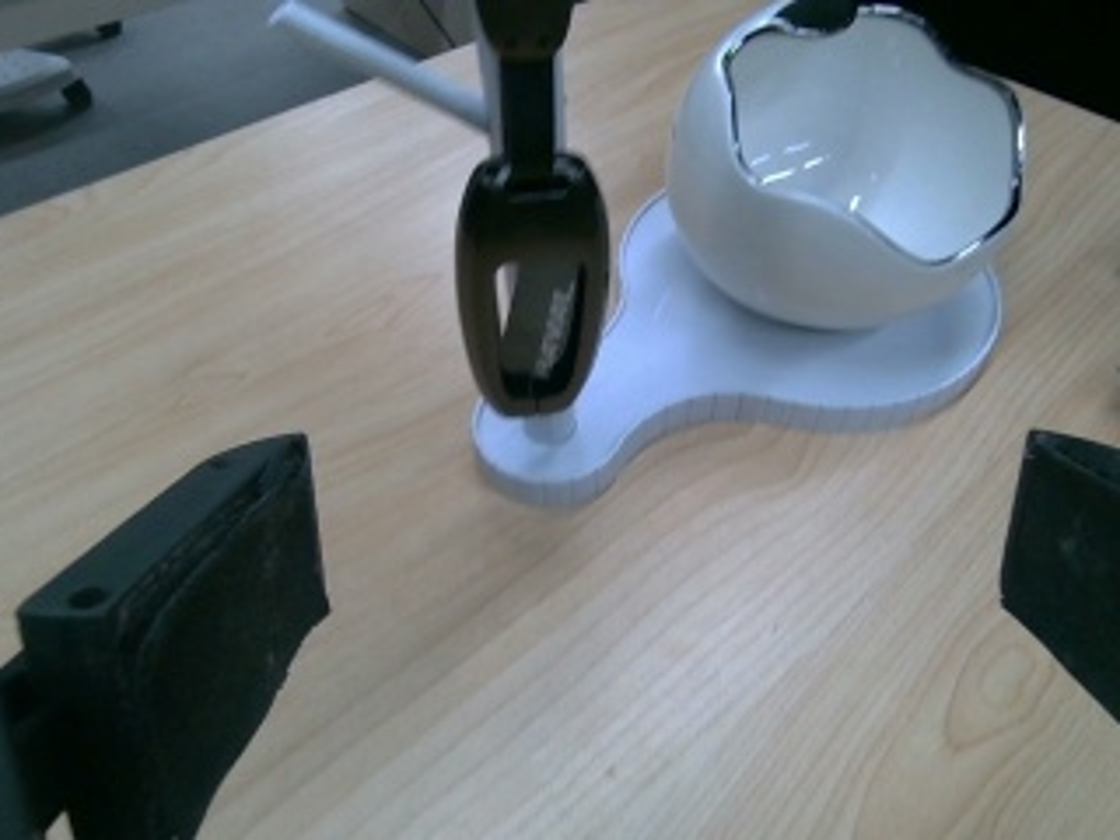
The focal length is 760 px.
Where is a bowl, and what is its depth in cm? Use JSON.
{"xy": [841, 166], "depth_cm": 33.5}
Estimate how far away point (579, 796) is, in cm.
21.4
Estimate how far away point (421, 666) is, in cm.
23.7
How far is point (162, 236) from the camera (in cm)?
37.6
